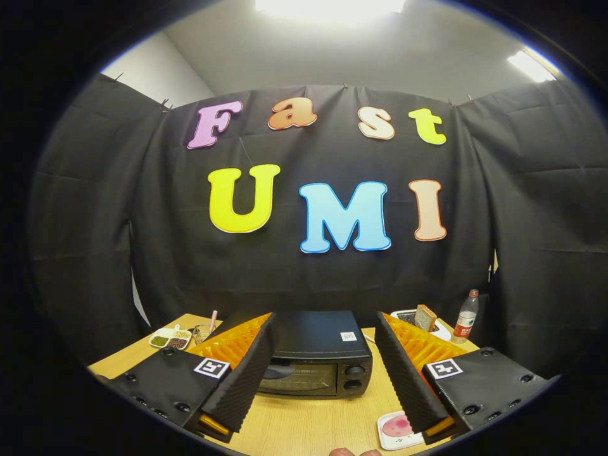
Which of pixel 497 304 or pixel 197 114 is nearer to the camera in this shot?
pixel 497 304

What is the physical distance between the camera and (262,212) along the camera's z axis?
76.4 centimetres

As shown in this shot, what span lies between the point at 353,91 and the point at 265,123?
49.8 centimetres

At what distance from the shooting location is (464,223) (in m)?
0.70

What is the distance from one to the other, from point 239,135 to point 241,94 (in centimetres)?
35.6

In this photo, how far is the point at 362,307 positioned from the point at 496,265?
0.73m

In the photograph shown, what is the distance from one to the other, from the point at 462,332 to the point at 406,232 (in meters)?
0.50

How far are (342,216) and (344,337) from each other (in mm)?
509

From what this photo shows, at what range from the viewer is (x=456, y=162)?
28.99 inches

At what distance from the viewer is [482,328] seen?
0.62m

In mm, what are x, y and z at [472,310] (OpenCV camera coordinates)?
(546, 318, 447)

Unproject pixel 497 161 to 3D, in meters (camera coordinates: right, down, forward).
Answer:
(0.950, -0.402, 0.610)

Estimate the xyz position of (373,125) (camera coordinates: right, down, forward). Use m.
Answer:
(0.295, -0.538, 0.776)

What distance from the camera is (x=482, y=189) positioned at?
69.6 centimetres

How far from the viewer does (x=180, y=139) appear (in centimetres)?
81.6

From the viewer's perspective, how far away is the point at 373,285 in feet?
2.38

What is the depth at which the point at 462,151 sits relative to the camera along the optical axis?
2.352 ft

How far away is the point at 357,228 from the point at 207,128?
0.91 metres

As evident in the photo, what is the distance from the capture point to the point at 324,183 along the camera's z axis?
76.3 centimetres
